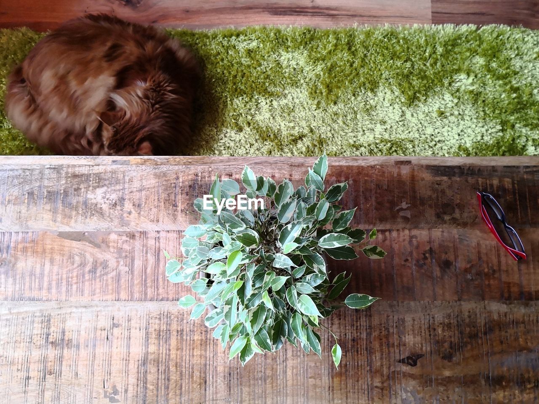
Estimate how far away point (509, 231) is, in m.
0.902
